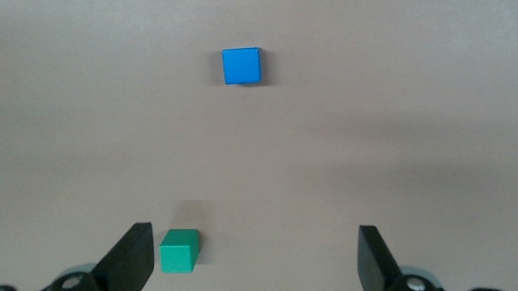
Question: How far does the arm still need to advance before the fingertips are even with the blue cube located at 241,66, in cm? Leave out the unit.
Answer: 34.0

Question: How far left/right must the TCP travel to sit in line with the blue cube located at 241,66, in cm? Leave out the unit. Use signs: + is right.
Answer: -4.3

